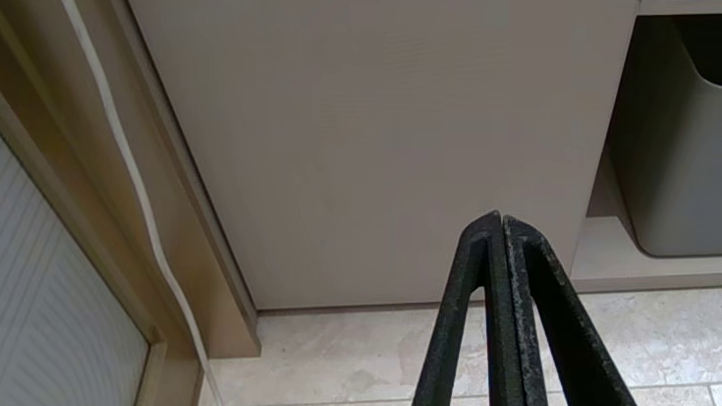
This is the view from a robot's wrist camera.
Q1. What's the range from the camera to the spot at 318,6? Give it in cm.
A1. About 51.6 cm from the camera.

Q2. Let me know the depth of the spot at 105,81. Give it in cm.
A2. It's about 46.7 cm away.

Q3. What depth does the camera see the spot at 306,176 at? Give it in cm.
A3. Its depth is about 65.7 cm.

Q4. the depth at the spot at 436,276? Give it in cm.
A4. I'd say 79.1 cm.

Q5. How much extra depth does the spot at 302,183 have over the spot at 43,263? Give it in cm.
A5. About 13.5 cm further away.

Q6. More than 20 cm between the camera and the spot at 77,2?
A6. Yes.

Q7. distance from the spot at 436,276 to the spot at 302,183? Give it in cm.
A7. ~22.7 cm

Q8. Judging from the image, how far is the spot at 43,263 from the spot at 318,6? Give it in cm.
A8. I'd say 29.3 cm.

